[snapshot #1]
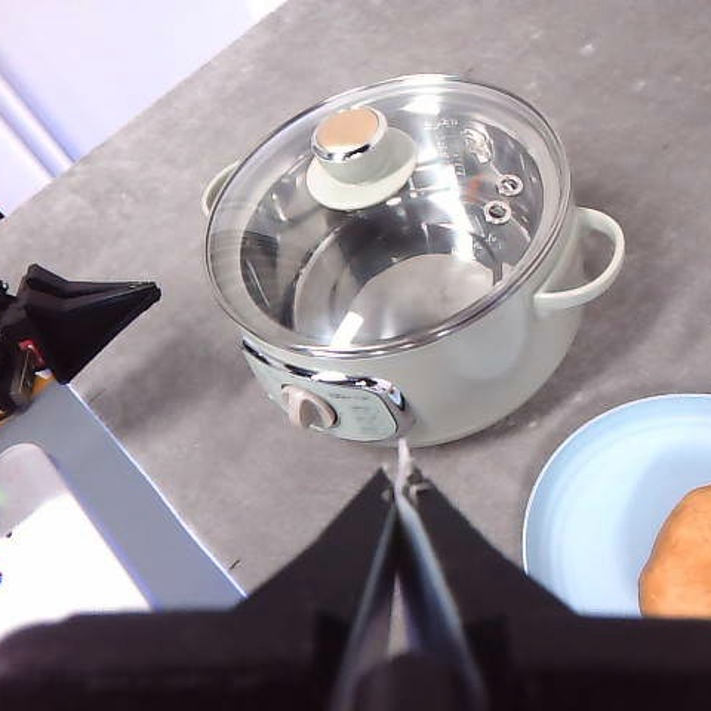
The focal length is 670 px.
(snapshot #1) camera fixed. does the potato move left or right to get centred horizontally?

Left.

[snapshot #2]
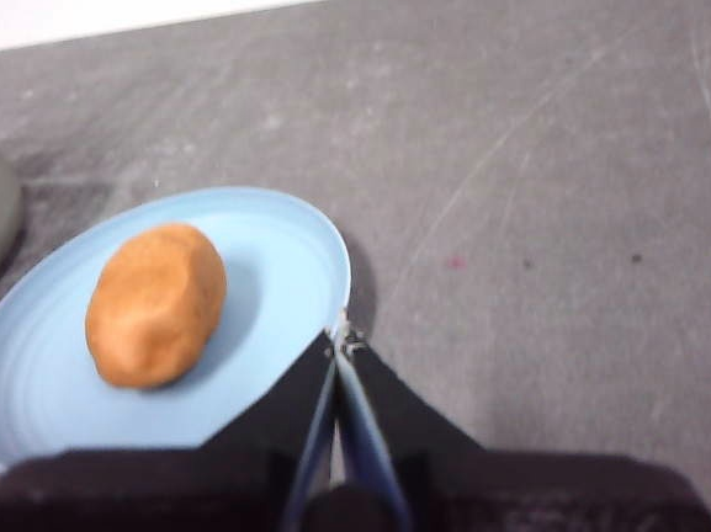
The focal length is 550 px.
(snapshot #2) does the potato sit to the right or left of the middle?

Left.

